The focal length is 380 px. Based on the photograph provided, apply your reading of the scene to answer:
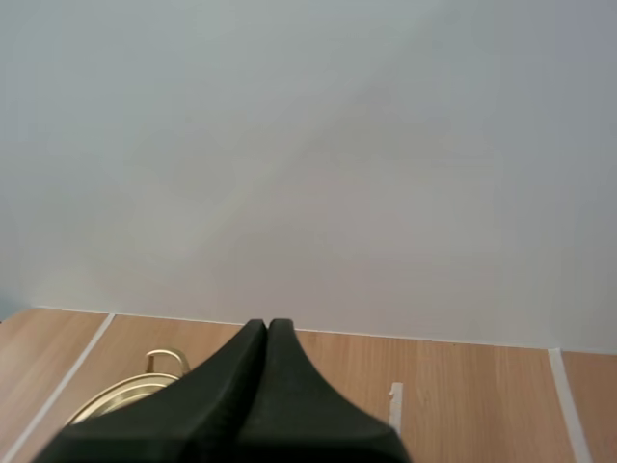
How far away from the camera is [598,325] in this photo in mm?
367

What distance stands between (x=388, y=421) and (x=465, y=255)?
0.191 meters

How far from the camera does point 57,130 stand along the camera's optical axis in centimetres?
35.0

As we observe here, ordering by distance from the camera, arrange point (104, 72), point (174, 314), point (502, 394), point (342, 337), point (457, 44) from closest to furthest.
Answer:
point (457, 44) < point (104, 72) < point (502, 394) < point (342, 337) < point (174, 314)

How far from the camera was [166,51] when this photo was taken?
0.275 metres

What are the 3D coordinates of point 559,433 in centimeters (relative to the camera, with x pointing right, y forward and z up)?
(23.2, 34.5, -18.5)

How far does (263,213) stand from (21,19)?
23.9cm

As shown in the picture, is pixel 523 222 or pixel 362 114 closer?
pixel 362 114

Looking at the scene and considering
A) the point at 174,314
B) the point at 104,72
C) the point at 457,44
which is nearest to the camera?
the point at 457,44

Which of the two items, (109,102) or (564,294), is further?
(564,294)

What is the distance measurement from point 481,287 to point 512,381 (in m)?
0.112

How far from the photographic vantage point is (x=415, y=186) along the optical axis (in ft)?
1.006

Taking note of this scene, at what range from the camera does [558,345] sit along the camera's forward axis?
400 millimetres

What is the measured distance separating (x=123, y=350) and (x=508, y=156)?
0.542 m

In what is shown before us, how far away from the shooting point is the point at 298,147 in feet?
1.005

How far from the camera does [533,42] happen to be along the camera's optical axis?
0.221 m

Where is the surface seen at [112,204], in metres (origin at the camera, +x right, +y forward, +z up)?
(-0.218, 0.408, 0.033)

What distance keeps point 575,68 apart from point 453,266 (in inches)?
7.45

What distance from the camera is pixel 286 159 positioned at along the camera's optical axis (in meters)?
0.317

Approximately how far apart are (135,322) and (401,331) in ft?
1.316

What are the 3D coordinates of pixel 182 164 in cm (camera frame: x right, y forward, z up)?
(-11.9, 34.6, 6.6)

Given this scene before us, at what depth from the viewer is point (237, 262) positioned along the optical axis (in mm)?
430

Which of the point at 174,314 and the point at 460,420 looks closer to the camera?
the point at 460,420
